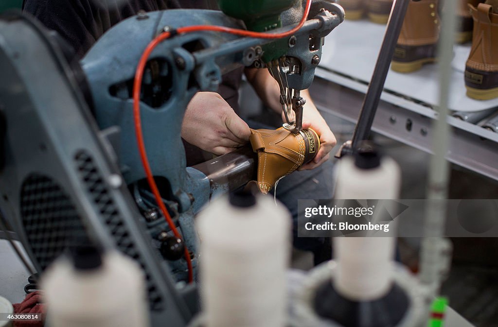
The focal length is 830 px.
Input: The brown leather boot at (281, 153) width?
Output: 0.3 feet.
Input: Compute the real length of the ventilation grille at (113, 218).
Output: 0.7 feet.
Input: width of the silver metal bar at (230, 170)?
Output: 0.2 feet.
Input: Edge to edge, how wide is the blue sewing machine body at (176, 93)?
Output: 0.9 feet.
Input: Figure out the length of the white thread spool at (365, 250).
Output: 0.5 feet.
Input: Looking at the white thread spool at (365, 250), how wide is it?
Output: 0.2 feet.
